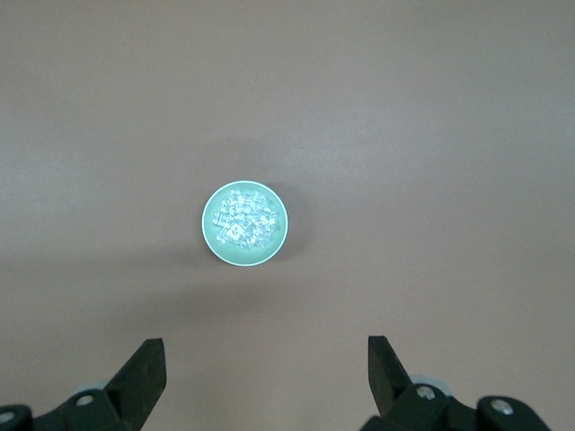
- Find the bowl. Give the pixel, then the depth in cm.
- 211,240, 56.0 centimetres
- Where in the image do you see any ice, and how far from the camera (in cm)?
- 242,223, 57.0 centimetres
